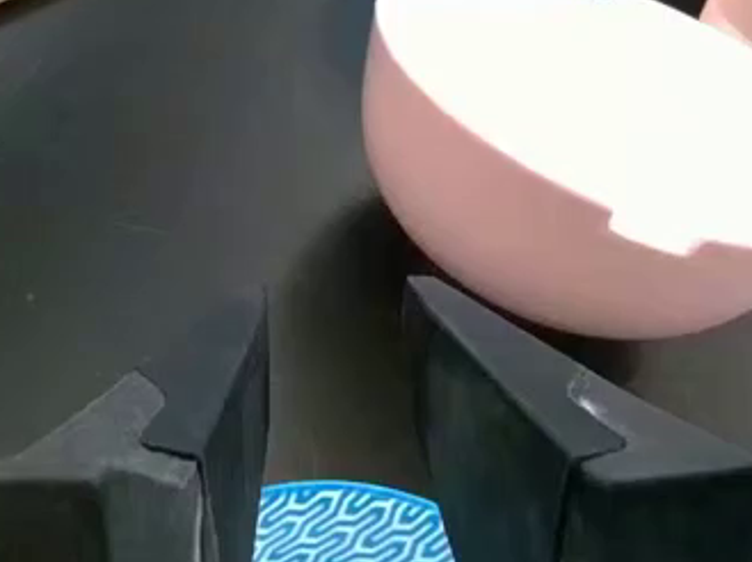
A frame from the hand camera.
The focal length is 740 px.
I need to move sideways to line up with the small light-blue bowl at <357, 538>, and the move is 1.5cm to the right.
In the end effector frame, the vertical misalignment between the approach axis and the small light-blue bowl at <357, 538> is 10.8cm down.
Ignoring sideways offset, the small light-blue bowl at <357, 538> is ahead of the fingertips along the gripper's axis by 6.4cm.
